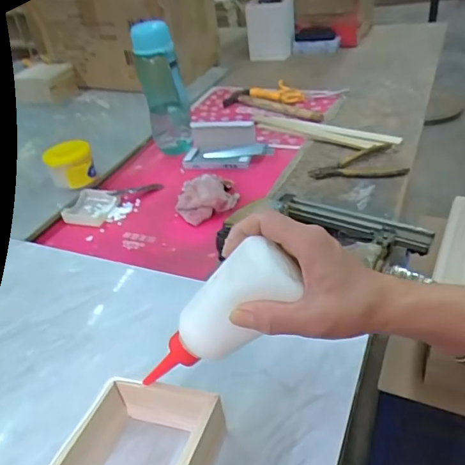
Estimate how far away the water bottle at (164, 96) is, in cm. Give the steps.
Opposite edges: (146, 21), (179, 154)
Actual span: about 25.3 cm
Apparent span = sqrt((179 - 146)^2 + (154 - 21)^2) = 137 px
Focal length: about 450 px
Depth = focal length * actual span / apparent span = 450 * 25.3 / 137 = 83.1 cm
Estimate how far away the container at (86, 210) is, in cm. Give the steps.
Opposite edges: (60, 214), (120, 198)
Actual span: about 10.3 cm
Apparent span = sqrt((120 - 60)^2 + (214 - 198)^2) = 62 px
Depth = focal length * actual span / apparent span = 450 * 10.3 / 62 = 74.8 cm
